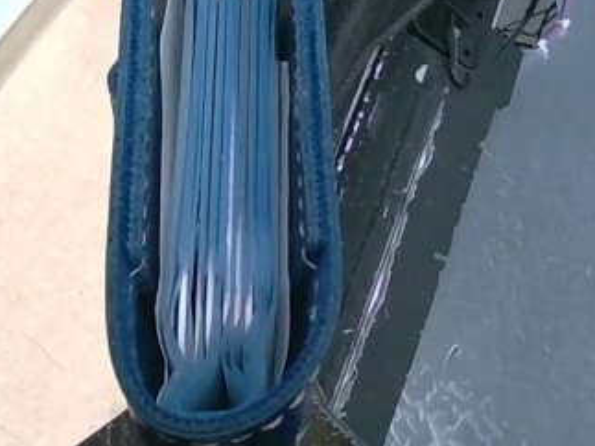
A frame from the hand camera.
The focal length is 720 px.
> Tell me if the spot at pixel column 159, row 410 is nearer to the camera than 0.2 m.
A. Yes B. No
A
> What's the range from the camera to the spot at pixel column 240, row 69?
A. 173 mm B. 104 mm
B
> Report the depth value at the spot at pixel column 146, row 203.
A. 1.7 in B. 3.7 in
B
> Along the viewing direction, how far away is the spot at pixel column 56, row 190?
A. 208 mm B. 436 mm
B
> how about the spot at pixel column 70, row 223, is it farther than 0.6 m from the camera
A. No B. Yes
A
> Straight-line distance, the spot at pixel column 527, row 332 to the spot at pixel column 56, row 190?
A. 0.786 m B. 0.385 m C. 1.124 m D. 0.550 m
B
